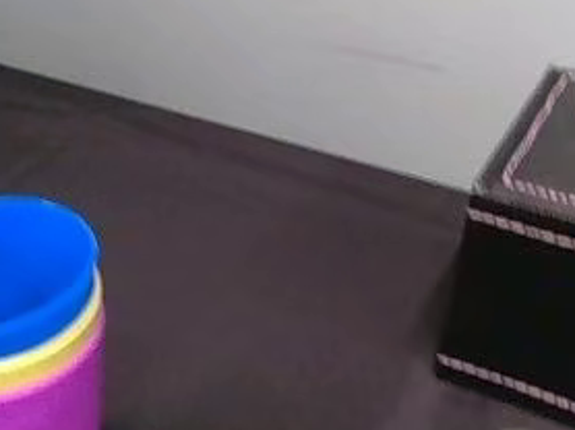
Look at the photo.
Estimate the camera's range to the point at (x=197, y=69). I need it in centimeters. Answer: It's about 83.1 centimeters away.
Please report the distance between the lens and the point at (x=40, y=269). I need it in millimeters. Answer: The depth is 260 millimeters.
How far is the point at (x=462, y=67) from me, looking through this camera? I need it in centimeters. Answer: Looks like 69.6 centimeters.
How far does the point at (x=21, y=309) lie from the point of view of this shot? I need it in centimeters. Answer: Roughly 26.8 centimeters from the viewpoint.
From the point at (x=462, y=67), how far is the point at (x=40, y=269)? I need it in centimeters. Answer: About 51.3 centimeters apart.
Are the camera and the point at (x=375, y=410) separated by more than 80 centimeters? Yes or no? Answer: No
